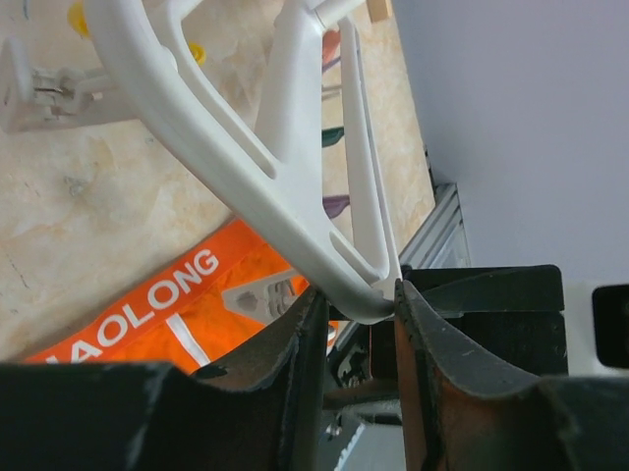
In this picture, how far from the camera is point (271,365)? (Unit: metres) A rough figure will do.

Around 0.08 meters.

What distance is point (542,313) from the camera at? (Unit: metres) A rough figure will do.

Around 0.20 meters.

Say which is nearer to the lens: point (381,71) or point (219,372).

Point (219,372).

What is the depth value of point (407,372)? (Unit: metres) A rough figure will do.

Around 0.11 meters.

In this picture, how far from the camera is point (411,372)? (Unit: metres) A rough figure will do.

Around 0.10 meters.

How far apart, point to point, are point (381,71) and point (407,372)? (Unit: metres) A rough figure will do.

Around 0.48 meters.

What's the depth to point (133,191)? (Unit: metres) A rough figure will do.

Around 0.29 meters.

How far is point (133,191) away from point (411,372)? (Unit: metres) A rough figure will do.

Around 0.25 meters.

